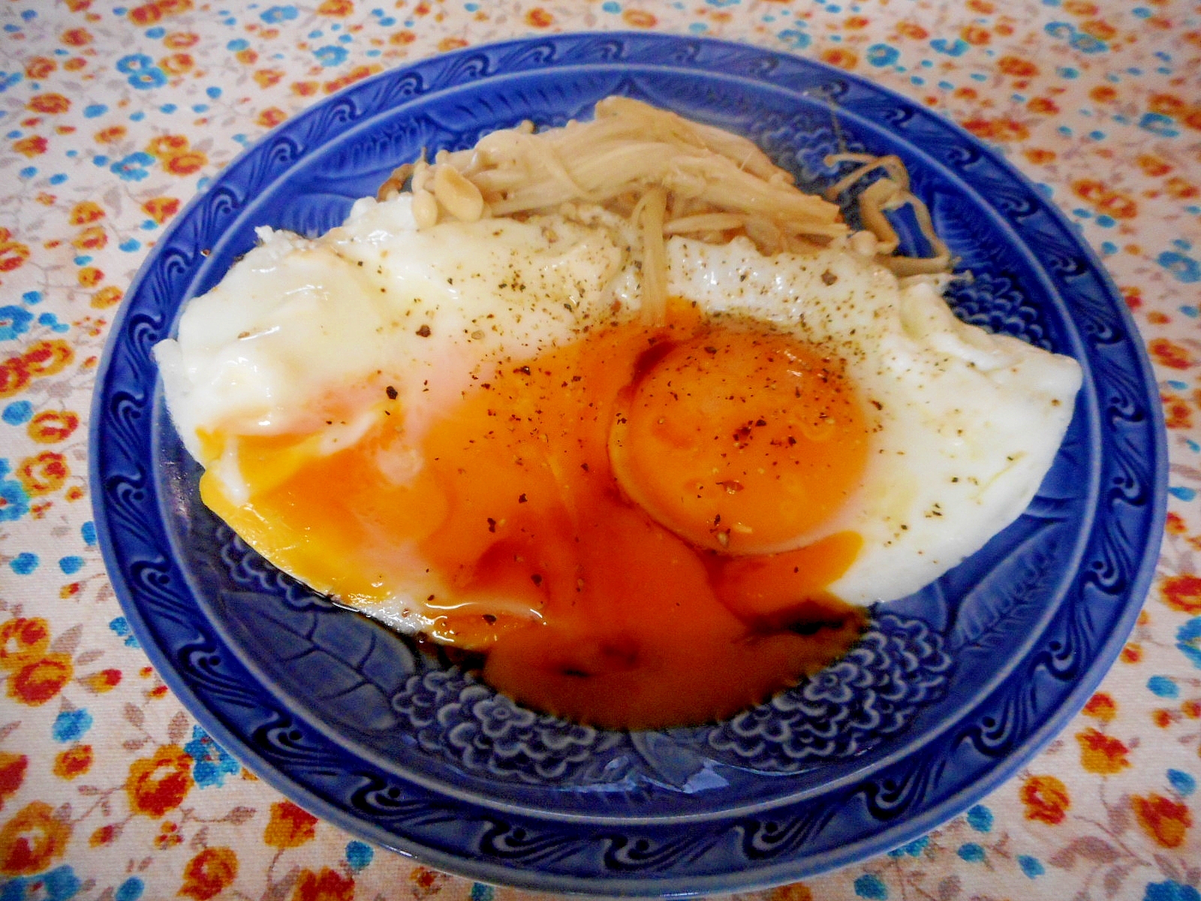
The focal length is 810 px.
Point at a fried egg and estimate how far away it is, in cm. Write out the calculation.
Pixel: (602, 447)
Opposite edges: (170, 404), (1034, 483)
Size in the image = √((1034 − 170)² + (483 − 404)²) = 868 px
True size ≈ 16.7 cm
Depth = focal length × true size ÷ size in the image = 810 × 16.7 ÷ 868 = 15.6 cm
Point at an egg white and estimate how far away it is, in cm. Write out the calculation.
Pixel: (580, 281)
Opposite edges: (191, 303), (1063, 418)
Size in the image = √((1063 − 191)² + (418 − 303)²) = 880 px
True size ≈ 16.8 cm
Depth = focal length × true size ÷ size in the image = 810 × 16.8 ÷ 880 = 15.5 cm
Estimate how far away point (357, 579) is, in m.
0.15
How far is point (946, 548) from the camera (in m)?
0.15
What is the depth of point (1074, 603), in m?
0.14
